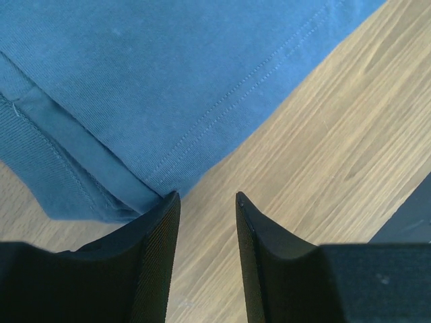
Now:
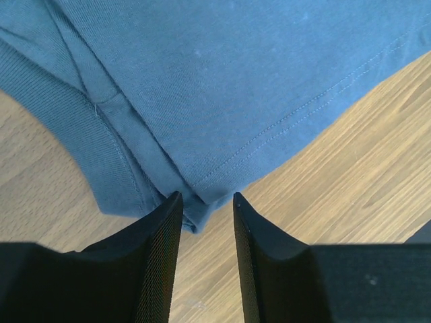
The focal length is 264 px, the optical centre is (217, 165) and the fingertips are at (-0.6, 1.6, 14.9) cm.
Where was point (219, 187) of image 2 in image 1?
[176, 176]
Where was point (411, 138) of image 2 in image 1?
[384, 100]
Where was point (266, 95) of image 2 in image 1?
[206, 69]
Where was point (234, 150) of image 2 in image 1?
[181, 133]
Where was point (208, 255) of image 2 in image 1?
[184, 250]
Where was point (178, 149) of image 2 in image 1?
[118, 140]
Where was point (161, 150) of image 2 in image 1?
[99, 144]
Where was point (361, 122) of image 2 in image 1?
[325, 89]
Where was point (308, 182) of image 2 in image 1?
[279, 159]
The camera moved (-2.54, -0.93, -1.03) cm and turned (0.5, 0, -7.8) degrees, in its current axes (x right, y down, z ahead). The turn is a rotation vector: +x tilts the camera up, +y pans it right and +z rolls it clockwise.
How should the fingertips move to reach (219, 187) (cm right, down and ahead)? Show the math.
In image 1: (176, 176)
Lens distortion: small
Without the rotation = (176, 176) rotated by (-0.5, 0, 7.8) degrees = (175, 173)
Parallax in x = 175 − 219 = -44 px
Pixels from centre = 175 − 217 = -42 px
Depth = (focal length × move right − pixels from centre × move ahead) ÷ parallax = (264 × (-2.54) − (-42) × (-1.03)) ÷ (-44) = (-670.56 − 43.26) ÷ (-44) = -713.82 ÷ (-44) = 16.2 cm
Right of the camera = (x − centre x) × depth ÷ focal length = (219 − 217) × 16.2 ÷ 264 = 0.1 cm
Down from the camera = (y − centre y) × depth ÷ focal length = (187 − 165) × 16.2 ÷ 264 = 1.3 cm
From the fingertips = (right, down, depth) − fingertips = (0.1, 1.3, 16.2) − (-0.6, 1.6, 14.9) = (0.7, -0.3, 1.3) cm
If I closed now, would that point be between the fingertips? maybe
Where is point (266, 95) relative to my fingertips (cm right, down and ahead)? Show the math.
In image 1: (206, 69)
Lens distortion: small
Without the rotation = (206, 69) rotated by (-0.5, 0, 7.8) degrees = (219, 71)
Parallax in x = 219 − 266 = -47 px
Pixels from centre = 219 − 217 = 2 px
Depth = (focal length × move right − pixels from centre × move ahead) ÷ parallax = (264 × (-2.54) − 2 × (-1.03)) ÷ (-47) = (-670.56 − (-2.06)) ÷ (-47) = -668.5 ÷ (-47) = 14.2 cm
Right of the camera = (x − centre x) × depth ÷ focal length = (266 − 217) × 14.2 ÷ 264 = 2.6 cm
Down from the camera = (y − centre y) × depth ÷ focal length = (95 − 165) × 14.2 ÷ 264 = -3.8 cm
From the fingertips = (right, down, depth) − fingertips = (2.6, -3.8, 14.2) − (-0.6, 1.6, 14.9) = (3.2, -5.4, -0.7) cm
If I closed now, would that point be between the fingertips? no
